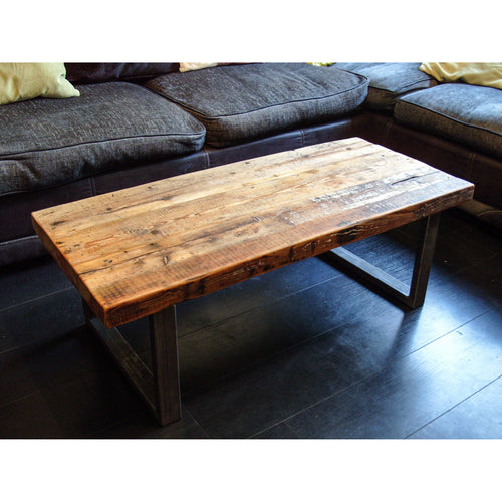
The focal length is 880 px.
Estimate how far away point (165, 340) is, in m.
2.126
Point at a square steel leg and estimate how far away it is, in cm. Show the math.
Position in the image: (162, 362)
Edge pixels: (84, 301), (180, 417)
Apparent size = sqrt((180 - 84)^2 + (417 - 301)^2) = 151 px
True size ≈ 37.3 cm
Distance from the camera = focal length * true size / apparent size = 880 * 37.3 / 151 = 217.4 cm
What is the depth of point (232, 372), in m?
2.341
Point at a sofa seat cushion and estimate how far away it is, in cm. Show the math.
Position in the image: (262, 97)
Edge pixels: (150, 87), (366, 93)
Apparent size = sqrt((366 - 150)^2 + (93 - 87)^2) = 216 px
True size ≈ 75.7 cm
Distance from the camera = focal length * true size / apparent size = 880 * 75.7 / 216 = 308.4 cm
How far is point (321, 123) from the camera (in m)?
3.180
